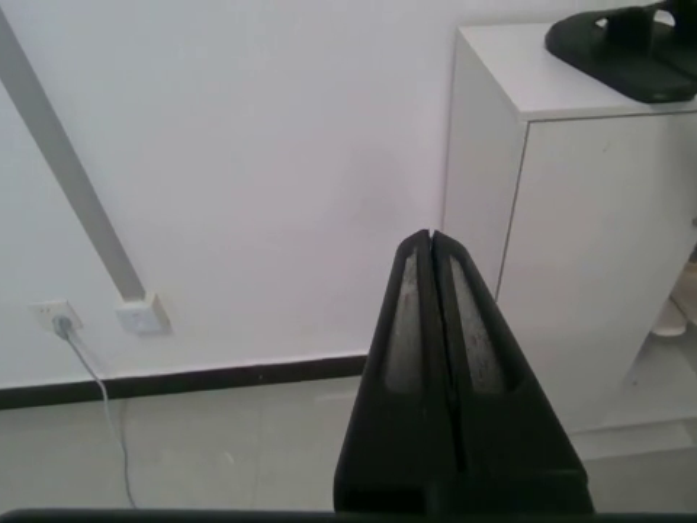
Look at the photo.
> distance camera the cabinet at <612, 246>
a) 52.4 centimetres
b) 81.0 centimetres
a
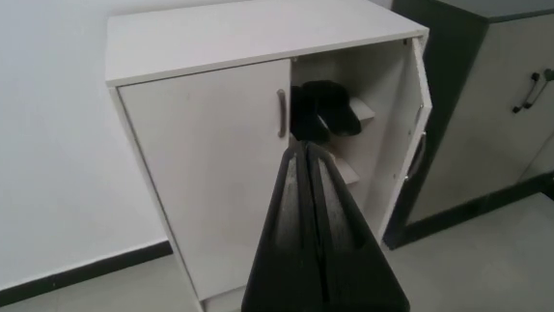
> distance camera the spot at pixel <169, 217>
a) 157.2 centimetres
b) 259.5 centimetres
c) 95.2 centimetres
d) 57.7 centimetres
d
